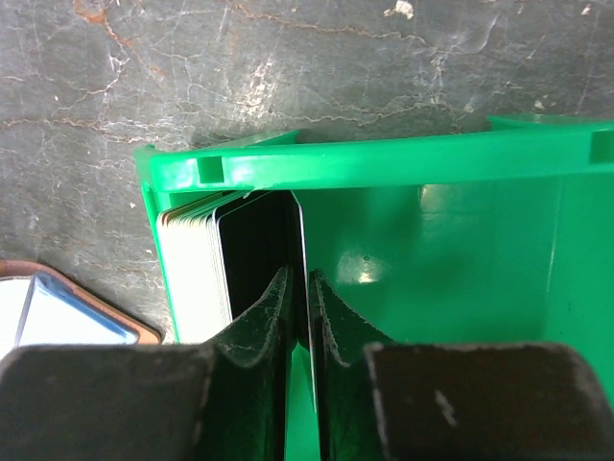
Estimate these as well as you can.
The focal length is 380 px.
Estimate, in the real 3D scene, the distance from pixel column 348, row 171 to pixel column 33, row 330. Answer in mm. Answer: Approximately 253 millimeters.
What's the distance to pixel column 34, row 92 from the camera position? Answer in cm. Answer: Around 18.7 centimeters.
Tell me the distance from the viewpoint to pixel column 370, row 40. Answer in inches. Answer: Looks like 5.9 inches.
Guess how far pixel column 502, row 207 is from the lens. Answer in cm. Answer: 15.8 centimeters or so.
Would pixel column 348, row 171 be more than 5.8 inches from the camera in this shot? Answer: No
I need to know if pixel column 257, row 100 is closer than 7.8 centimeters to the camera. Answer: No
